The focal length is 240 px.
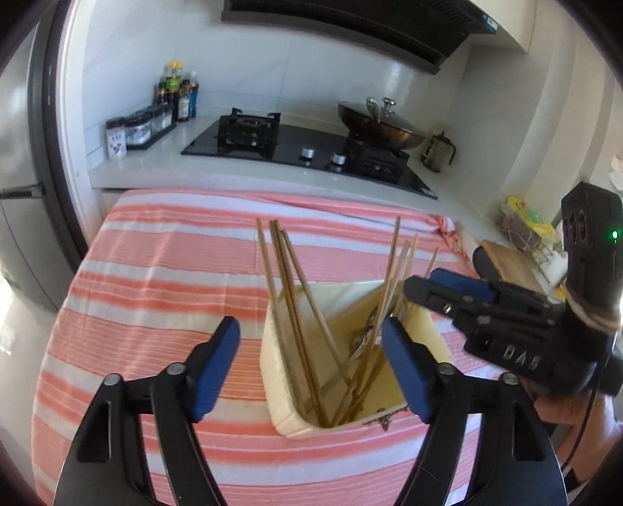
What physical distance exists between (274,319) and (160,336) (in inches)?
7.10

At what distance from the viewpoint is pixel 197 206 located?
44.2cm

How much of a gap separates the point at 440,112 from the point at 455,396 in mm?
1238

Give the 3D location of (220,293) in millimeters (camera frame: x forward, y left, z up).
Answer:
(324, 127, -51)

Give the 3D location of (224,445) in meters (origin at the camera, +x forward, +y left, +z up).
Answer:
(0.185, 0.090, -0.199)

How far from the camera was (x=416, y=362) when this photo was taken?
8.2 centimetres

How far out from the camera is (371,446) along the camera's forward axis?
0.704 ft

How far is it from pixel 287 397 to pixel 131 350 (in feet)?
0.73

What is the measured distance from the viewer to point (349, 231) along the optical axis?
0.50 metres

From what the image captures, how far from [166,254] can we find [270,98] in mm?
806

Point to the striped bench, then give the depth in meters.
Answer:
[156, 280], 0.308 meters

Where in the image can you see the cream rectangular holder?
(280, 392)

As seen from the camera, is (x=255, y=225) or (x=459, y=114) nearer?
(x=255, y=225)

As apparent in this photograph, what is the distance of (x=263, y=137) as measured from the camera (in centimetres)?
64.9

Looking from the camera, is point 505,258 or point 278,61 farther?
point 278,61

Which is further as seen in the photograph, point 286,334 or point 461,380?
point 286,334

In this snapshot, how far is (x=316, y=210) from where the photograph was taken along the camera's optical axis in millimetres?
506

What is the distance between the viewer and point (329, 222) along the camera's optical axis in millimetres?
499

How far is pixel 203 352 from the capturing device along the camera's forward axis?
3.36 inches
